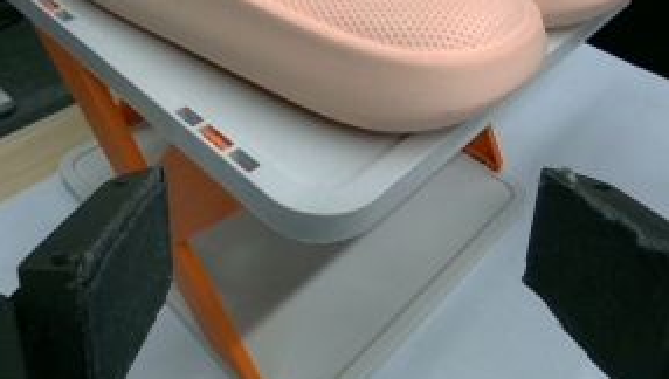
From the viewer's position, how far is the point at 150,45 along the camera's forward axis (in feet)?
0.594

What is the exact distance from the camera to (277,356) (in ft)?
0.913

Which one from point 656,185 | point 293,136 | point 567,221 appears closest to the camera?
point 567,221

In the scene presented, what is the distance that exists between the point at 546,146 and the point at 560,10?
258 millimetres

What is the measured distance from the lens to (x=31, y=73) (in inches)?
59.29

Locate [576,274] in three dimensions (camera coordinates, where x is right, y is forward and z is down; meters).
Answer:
(0.040, 0.087, 0.014)

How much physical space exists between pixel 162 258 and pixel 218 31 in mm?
92

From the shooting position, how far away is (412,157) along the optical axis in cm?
15.1

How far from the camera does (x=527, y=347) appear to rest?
306 mm

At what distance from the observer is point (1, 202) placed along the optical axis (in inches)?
13.37

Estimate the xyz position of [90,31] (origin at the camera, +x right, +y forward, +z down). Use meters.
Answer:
(-0.092, 0.184, -0.060)

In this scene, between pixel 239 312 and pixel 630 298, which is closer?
pixel 630 298

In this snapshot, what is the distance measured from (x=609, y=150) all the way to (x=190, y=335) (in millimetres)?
360

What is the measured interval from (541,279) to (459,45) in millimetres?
70

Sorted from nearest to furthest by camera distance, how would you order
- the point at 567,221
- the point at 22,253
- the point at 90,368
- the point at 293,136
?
the point at 90,368 → the point at 567,221 → the point at 293,136 → the point at 22,253

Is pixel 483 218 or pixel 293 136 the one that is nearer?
pixel 293 136

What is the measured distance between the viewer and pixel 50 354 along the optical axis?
0.216 ft

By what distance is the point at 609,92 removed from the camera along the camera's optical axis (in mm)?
489

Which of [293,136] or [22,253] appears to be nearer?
[293,136]

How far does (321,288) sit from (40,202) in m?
0.205

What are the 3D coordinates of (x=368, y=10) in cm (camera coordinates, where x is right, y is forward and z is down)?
(1.0, 14.4, -5.1)

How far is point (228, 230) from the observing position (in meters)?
0.331

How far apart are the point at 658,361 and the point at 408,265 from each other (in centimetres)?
25.7
